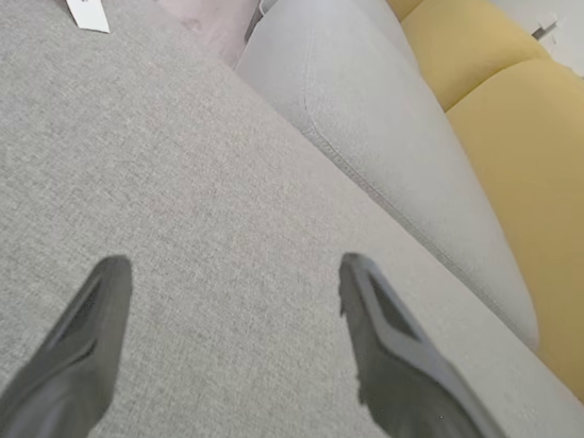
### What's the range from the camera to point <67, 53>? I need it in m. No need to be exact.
0.25

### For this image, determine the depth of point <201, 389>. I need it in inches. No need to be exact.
7

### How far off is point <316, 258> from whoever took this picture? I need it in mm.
306

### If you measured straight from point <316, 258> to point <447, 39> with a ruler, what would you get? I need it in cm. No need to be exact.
201

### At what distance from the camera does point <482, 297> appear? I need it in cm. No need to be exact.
76

